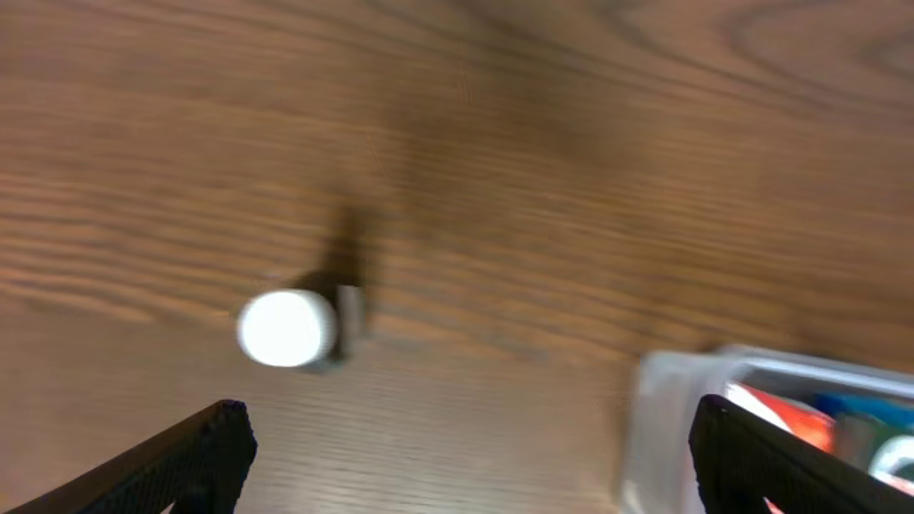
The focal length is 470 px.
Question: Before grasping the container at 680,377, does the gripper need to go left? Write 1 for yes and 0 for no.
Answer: 0

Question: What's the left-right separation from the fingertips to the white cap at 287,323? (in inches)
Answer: 2.6 in left

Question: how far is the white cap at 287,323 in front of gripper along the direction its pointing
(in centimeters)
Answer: 7.8 cm

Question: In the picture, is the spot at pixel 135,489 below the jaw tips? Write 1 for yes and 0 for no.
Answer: 1

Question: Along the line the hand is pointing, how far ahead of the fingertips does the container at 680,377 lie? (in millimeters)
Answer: 166 mm

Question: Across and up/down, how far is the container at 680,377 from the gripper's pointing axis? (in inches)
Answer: 5.7 in right; 5.1 in down

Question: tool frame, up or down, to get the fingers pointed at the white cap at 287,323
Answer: down

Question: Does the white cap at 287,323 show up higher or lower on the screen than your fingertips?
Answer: higher

